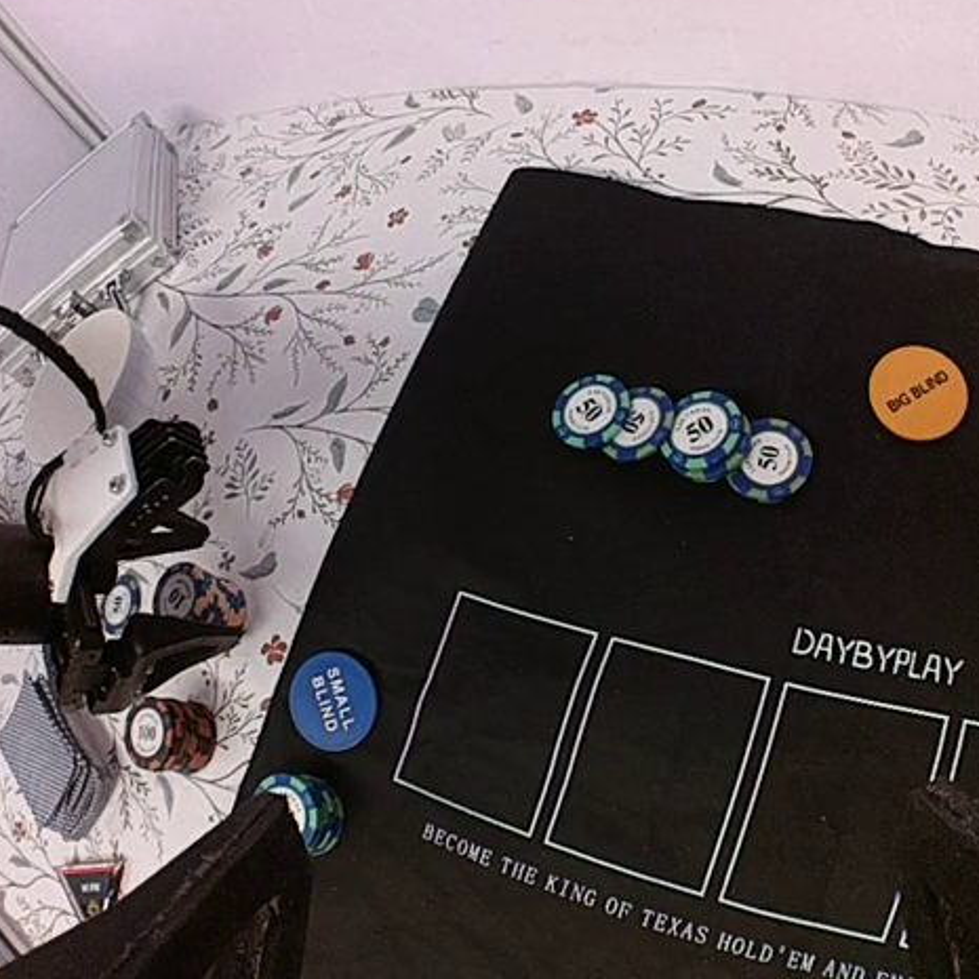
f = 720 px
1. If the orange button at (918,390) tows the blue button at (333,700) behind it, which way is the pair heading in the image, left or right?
right
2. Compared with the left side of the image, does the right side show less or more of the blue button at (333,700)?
less
